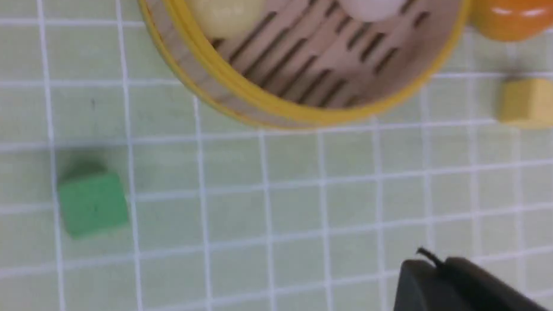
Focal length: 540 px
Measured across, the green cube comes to 1.5 in.
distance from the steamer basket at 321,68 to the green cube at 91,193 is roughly 6.8 in
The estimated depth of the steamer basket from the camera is 14.3 in.
